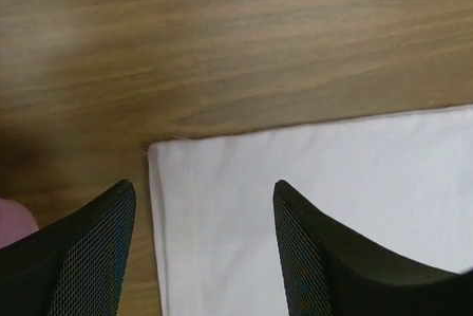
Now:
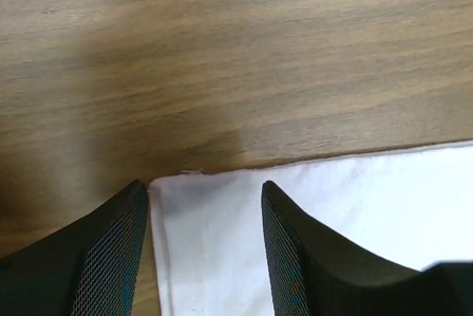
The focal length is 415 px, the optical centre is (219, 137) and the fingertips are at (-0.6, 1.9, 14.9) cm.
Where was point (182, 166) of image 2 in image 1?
[173, 134]
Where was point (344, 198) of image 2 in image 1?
[305, 160]
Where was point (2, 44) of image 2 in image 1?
[14, 37]
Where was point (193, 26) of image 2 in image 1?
[180, 20]
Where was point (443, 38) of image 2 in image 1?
[371, 31]
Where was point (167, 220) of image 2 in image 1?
[161, 181]
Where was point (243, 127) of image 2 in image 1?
[221, 100]
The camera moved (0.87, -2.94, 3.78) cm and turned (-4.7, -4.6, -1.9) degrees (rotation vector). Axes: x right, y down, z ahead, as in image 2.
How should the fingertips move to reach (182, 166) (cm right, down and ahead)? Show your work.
In image 1: (173, 134)
Lens distortion: small
With the camera's turn undone = (173, 134) rotated by (4.7, 4.6, 1.9) degrees = (207, 99)
Parallax in y = 99 - 166 = -67 px
Pixels from centre = 99 - 137 = -38 px
Depth = (focal length * move down - pixels from centre * move ahead) / parallax = (415 * (-2.94) - (-38) * 3.78) / (-67) = (-1220.1 - (-143.64)) / (-67) = -1076.46 / (-67) = 16.1 cm
Right of the camera = (x - centre x) * depth / focal length = (182 - 219) * 16.1 / 415 = -1.4 cm
Down from the camera = (y - centre y) * depth / focal length = (166 - 137) * 16.1 / 415 = 1.1 cm
From the fingertips = (right, down, depth) - fingertips = (-1.4, 1.1, 16.1) - (-0.6, 1.9, 14.9) = (-0.8, -0.8, 1.2) cm
If I closed now, would that point be between the fingertips? maybe
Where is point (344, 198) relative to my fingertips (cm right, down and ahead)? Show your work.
In image 1: (305, 160)
Lens distortion: small
With the camera's turn undone = (305, 160) rotated by (4.7, 4.6, 1.9) degrees = (340, 129)
Parallax in y = 129 - 198 = -69 px
Pixels from centre = 129 - 137 = -8 px
Depth = (focal length * move down - pixels from centre * move ahead) / parallax = (415 * (-2.94) - (-8) * 3.78) / (-69) = (-1220.1 - (-30.24)) / (-69) = -1189.86 / (-69) = 17.2 cm
Right of the camera = (x - centre x) * depth / focal length = (344 - 219) * 17.2 / 415 = 5.2 cm
Down from the camera = (y - centre y) * depth / focal length = (198 - 137) * 17.2 / 415 = 2.5 cm
From the fingertips = (right, down, depth) - fingertips = (5.2, 2.5, 17.2) - (-0.6, 1.9, 14.9) = (5.8, 0.6, 2.3) cm
If I closed now, would that point be between the fingertips? no
